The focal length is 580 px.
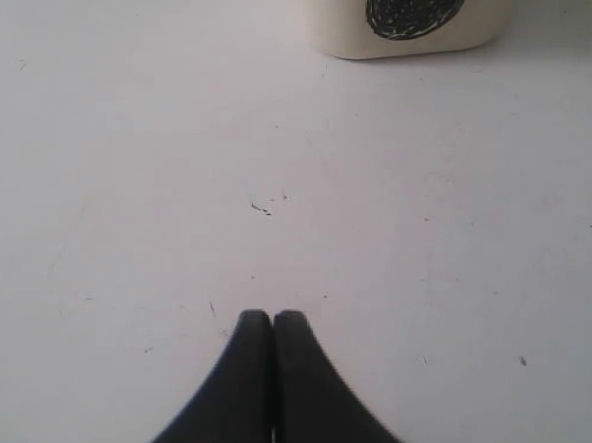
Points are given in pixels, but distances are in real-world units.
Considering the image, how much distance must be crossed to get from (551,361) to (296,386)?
0.658 feet

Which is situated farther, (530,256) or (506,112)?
(506,112)

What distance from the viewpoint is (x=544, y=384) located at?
0.246 metres

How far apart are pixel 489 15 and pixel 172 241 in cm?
26.7

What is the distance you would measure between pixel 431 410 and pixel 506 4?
291mm

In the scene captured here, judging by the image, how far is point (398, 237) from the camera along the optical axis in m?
0.303

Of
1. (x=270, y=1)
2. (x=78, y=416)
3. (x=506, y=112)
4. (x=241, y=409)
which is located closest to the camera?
(x=241, y=409)

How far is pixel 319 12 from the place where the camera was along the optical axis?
1.301 feet

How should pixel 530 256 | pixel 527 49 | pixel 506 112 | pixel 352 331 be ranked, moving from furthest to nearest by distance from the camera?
pixel 527 49, pixel 506 112, pixel 530 256, pixel 352 331

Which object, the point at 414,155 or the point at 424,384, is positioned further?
the point at 414,155

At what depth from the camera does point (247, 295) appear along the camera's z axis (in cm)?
27.8

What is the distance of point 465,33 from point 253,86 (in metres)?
0.152

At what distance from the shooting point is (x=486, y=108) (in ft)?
1.249

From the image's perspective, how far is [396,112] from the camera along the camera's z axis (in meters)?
0.381

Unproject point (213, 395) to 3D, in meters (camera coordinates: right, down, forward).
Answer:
(-0.012, 0.025, 0.084)

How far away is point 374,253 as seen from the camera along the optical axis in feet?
0.970

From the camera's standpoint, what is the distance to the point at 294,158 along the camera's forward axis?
0.350 meters

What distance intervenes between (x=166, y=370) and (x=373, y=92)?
23.8 centimetres

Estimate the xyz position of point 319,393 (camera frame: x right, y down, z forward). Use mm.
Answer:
(3, 25, 86)

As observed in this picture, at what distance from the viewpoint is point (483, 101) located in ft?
1.269

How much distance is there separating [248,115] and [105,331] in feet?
0.585

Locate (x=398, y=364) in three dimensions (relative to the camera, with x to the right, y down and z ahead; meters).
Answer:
(0.043, 0.061, 0.252)

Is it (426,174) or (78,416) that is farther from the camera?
(426,174)
